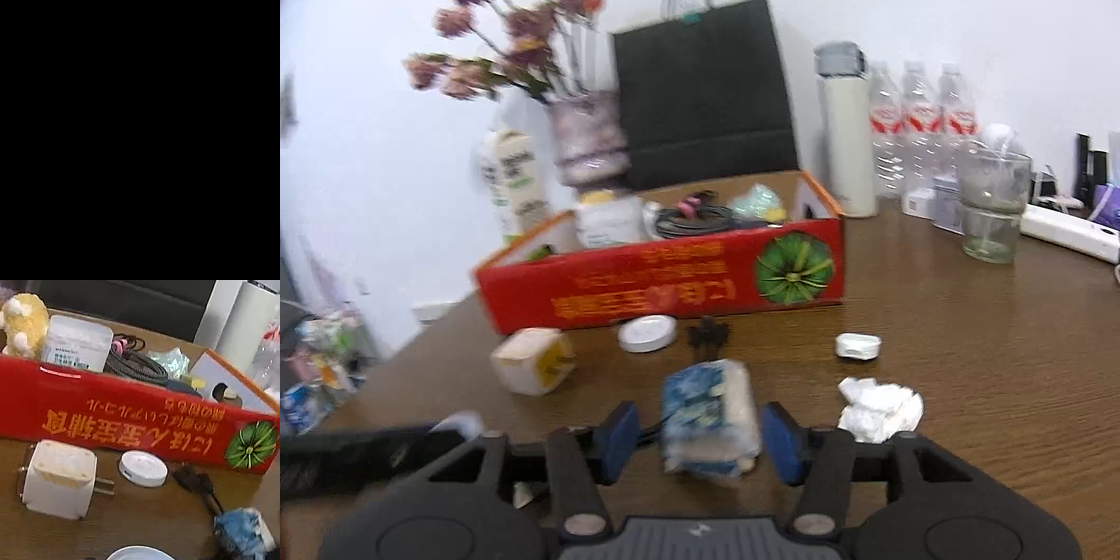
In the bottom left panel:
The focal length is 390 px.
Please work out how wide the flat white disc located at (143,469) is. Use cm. It's about 4.1 cm across.
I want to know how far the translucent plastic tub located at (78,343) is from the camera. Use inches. The depth is 14.0 in.
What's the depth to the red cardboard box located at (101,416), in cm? The depth is 30.9 cm.
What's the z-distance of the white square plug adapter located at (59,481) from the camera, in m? Roughly 0.232 m from the viewpoint.
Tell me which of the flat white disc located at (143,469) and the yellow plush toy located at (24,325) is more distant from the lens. Farther: the yellow plush toy
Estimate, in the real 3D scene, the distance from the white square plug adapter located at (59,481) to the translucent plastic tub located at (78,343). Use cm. The distance is about 17.9 cm.
